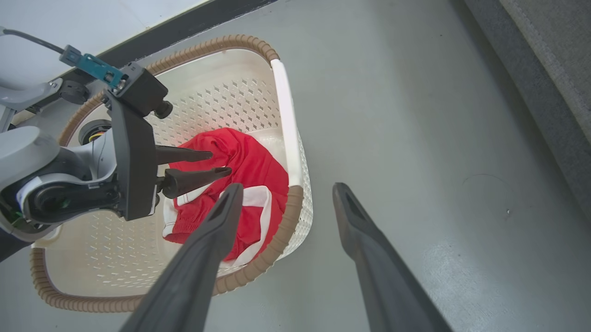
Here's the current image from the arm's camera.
Question: Depth estimate for the white wall at (138, 18), please.
Answer: Looks like 45.3 centimetres.

Question: Compare pixel (544, 44) with pixel (383, 32): which one is closer to the camera?
Answer: Pixel (544, 44) is the nearer one.

Question: Depth order question: does pixel (260, 47) come after pixel (69, 235) going away from the camera? Write 1 for yes and 0 for no.
Answer: 0

Question: Tell me how far into the scene pixel (177, 97) sits, measured from the camera.
Answer: 28.5 centimetres or so.

